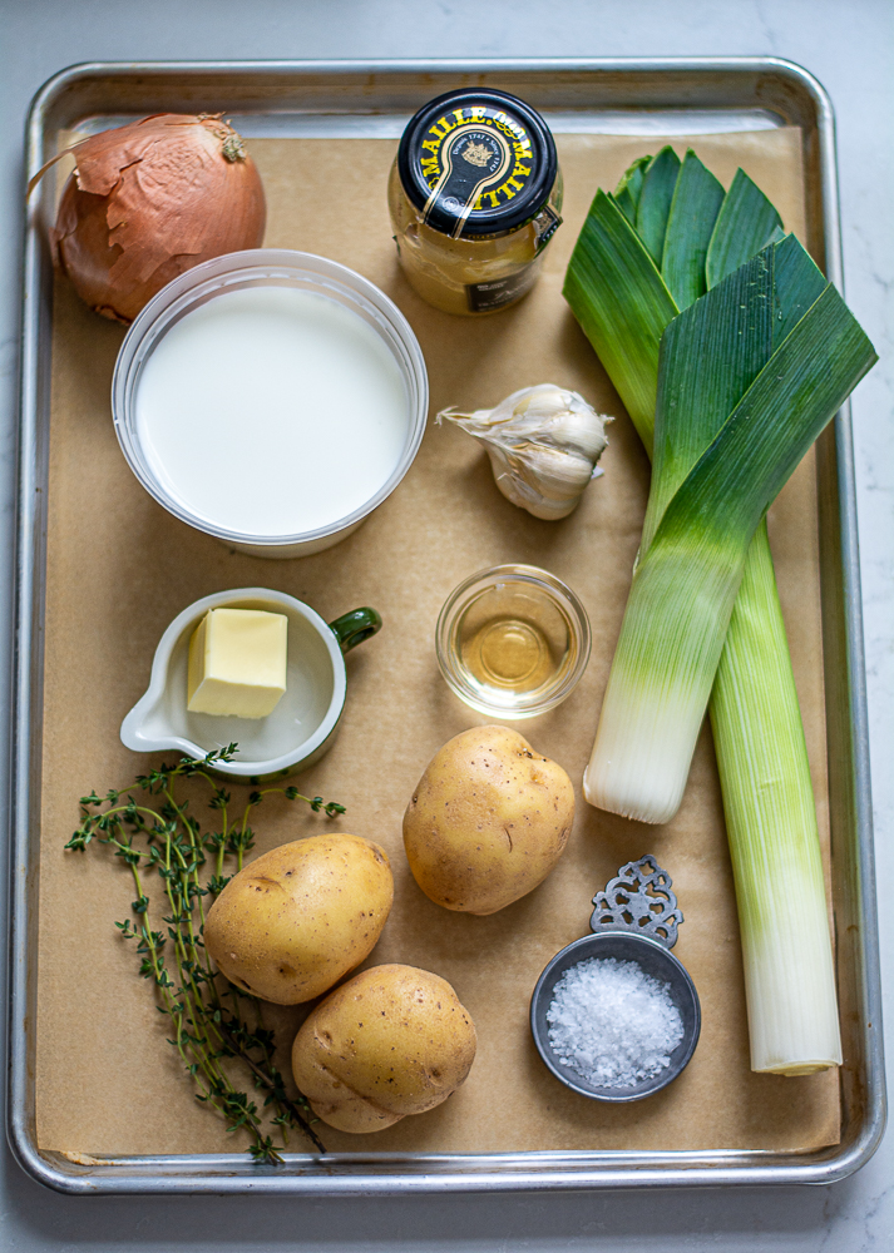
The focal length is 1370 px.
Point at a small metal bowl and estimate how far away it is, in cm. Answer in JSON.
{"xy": [636, 947], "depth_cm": 54.1}
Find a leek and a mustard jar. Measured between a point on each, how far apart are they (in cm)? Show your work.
Leek: at (746, 655), depth ≈ 54.6 cm
Mustard jar: at (474, 201), depth ≈ 50.8 cm
Offset across the image ≈ 20.2 cm
Depth offset = 54.6 − 50.8 = 3.8 cm
Straight-line distance = √(offset across the image² + depth offset²) = √(20.2² + 3.8²) = 20.6 cm
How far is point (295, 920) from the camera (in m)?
0.494
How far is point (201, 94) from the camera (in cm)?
58.8
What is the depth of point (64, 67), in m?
0.593
